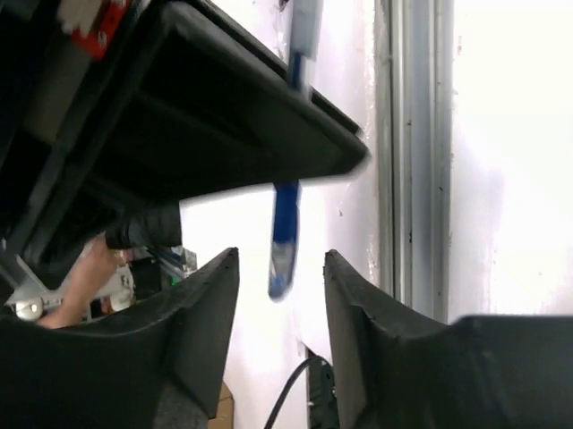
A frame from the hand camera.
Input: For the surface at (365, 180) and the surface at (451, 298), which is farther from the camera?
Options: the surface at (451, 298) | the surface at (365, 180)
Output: the surface at (365, 180)
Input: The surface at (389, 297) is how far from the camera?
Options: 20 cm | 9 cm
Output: 9 cm
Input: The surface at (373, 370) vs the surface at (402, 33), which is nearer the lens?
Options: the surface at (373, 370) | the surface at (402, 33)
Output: the surface at (373, 370)
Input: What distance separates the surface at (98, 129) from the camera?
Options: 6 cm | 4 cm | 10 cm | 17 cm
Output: 10 cm
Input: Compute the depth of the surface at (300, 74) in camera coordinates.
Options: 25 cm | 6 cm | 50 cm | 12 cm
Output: 12 cm
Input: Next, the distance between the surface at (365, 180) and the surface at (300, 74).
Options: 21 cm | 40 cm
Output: 21 cm
